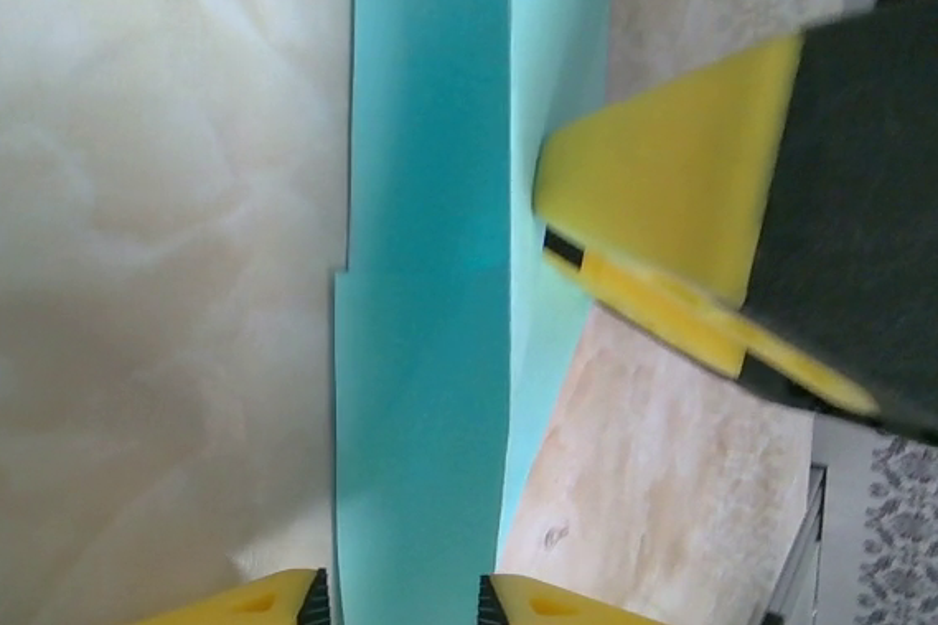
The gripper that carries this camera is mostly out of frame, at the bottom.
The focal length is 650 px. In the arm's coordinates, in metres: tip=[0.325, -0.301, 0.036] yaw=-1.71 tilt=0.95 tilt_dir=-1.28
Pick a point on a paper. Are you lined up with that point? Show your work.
Paper: at (424, 378)
Spot straight below the gripper: (307, 566)
Gap right in the image ≈ 0.011 m
Gap up in the image ≈ 0.032 m
Image right, in the arm's axes = (cos(yaw), sin(yaw)) = (cos(-1.71), sin(-1.71)) = (-0.139, -0.990)
Image up, in the arm's axes = (-sin(yaw), cos(yaw)) = (0.990, -0.139)
Move = gap right · image right + gap up · image up = 0.011 · (-0.139, -0.990) + 0.032 · (0.990, -0.139) = (0.030, -0.015) m
New position = tip + move = (0.325, -0.301) + (0.030, -0.015) = (0.355, -0.316) m
Distance to move = √(0.030² + (-0.015)²) = 0.034 m
Lined up (within 0.02 m)? 0.034 ≥ 0.02, so no
